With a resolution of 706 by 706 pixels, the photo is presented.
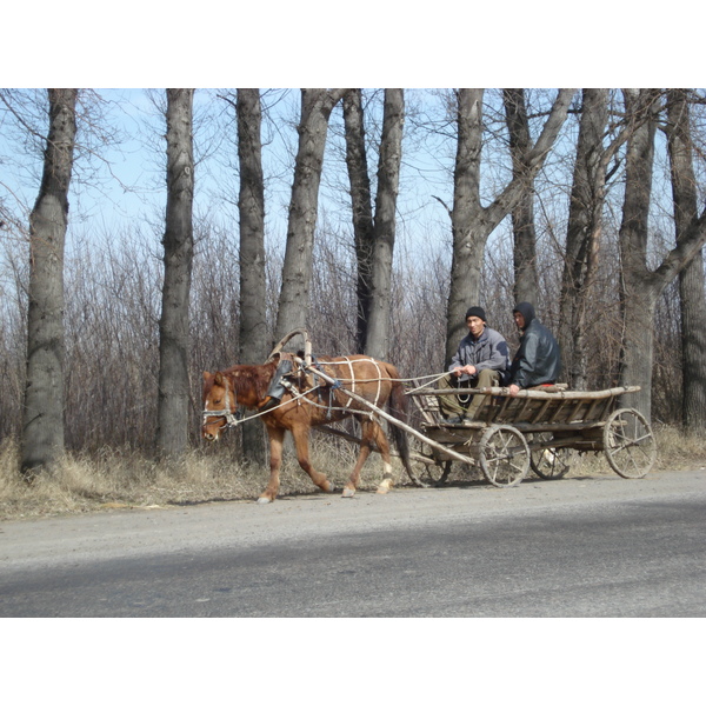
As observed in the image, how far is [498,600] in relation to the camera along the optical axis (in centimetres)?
614

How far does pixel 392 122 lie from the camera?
730 inches

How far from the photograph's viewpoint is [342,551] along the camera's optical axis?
311 inches

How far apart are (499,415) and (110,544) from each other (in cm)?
590

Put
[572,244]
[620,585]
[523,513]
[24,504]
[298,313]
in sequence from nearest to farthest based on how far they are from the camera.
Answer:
[620,585] → [523,513] → [24,504] → [298,313] → [572,244]

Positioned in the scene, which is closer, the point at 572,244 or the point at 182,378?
the point at 182,378

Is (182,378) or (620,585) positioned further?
(182,378)

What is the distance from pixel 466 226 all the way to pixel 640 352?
5.05 meters

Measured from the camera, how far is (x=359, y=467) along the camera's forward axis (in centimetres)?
1254

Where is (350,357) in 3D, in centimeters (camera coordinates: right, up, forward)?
(-4, -6, 1327)

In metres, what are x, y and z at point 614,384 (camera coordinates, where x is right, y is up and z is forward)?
(5.34, -0.64, 19.17)

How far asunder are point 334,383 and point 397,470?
3028 millimetres

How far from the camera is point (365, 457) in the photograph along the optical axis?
12914mm

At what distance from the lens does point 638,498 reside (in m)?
11.2

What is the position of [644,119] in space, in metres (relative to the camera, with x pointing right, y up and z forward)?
(5.36, 4.30, 17.30)

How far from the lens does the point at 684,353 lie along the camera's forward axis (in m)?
21.6

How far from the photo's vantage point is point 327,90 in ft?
49.2

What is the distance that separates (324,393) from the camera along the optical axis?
40.9 feet

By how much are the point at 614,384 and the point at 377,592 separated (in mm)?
13814

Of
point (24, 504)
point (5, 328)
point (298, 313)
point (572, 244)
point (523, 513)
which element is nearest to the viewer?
point (523, 513)

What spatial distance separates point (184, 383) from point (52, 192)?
369cm

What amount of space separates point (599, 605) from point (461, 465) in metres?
8.67

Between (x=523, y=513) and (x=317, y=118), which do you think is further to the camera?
(x=317, y=118)
